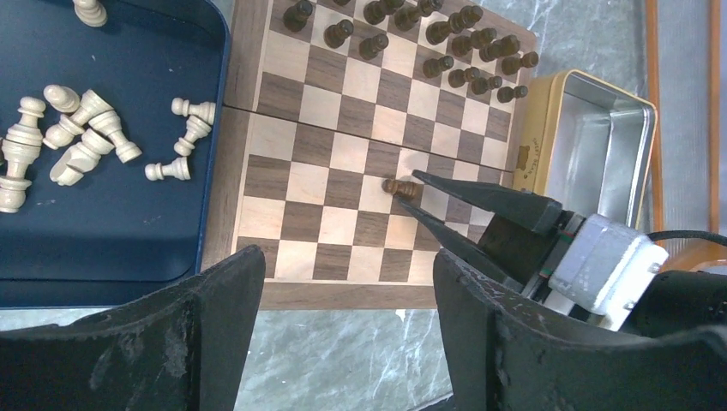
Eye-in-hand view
**The gripper must shift which way to line up with the blue tray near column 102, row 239, left or right?**
left

**The gripper must shift which way to line up with the dark pawn near column 372, row 44, left or right?**
right

**Is the chessboard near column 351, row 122 less than 10 inches away from the gripper tips or not?**
yep

